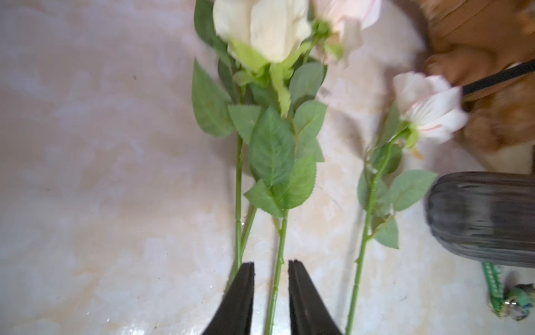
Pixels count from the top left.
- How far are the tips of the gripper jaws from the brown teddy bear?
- ~0.336 meters
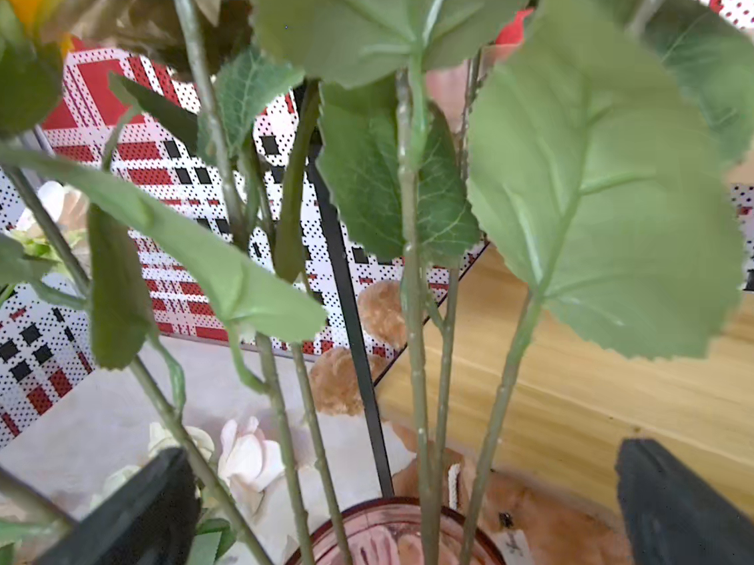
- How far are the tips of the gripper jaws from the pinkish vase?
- ~0.110 meters
